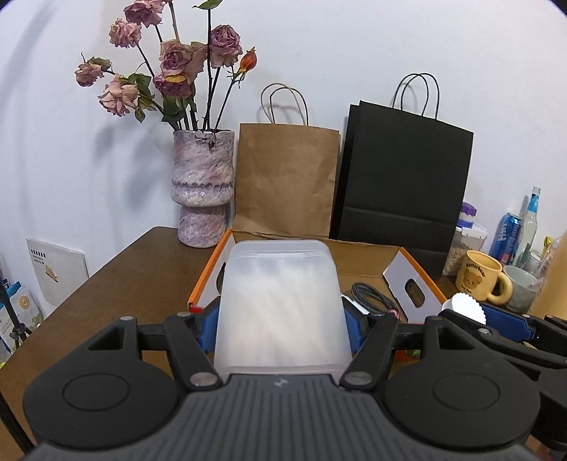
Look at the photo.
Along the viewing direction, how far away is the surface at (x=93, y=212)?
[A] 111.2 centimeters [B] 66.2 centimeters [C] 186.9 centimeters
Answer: [B] 66.2 centimeters
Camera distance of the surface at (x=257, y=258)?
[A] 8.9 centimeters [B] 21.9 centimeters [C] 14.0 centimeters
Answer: [C] 14.0 centimeters
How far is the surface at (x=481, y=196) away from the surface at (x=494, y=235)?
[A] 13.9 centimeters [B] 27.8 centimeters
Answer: [A] 13.9 centimeters
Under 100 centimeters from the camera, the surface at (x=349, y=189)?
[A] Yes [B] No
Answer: [A] Yes
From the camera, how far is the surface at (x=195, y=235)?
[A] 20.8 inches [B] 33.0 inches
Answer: [A] 20.8 inches
